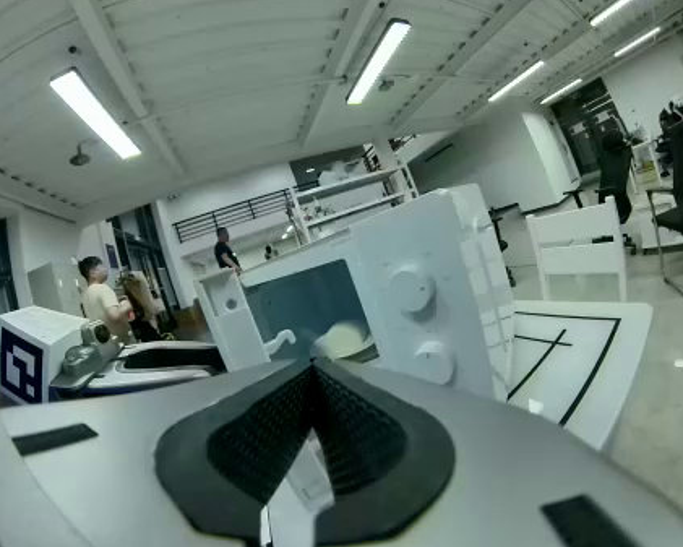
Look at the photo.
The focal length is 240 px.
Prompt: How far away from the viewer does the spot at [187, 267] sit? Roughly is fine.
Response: 4.02 m

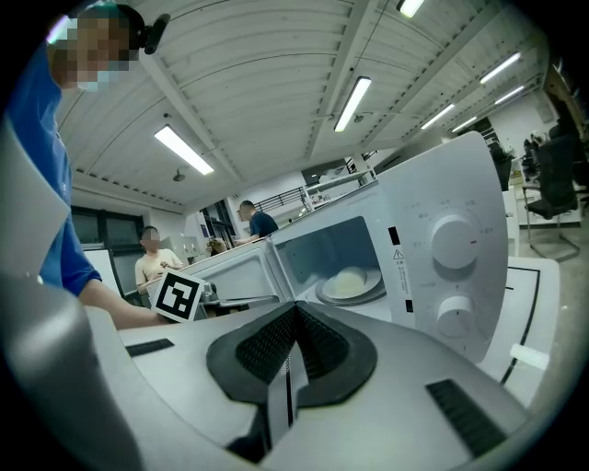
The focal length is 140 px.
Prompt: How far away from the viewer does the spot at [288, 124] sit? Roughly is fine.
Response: 2.10 m

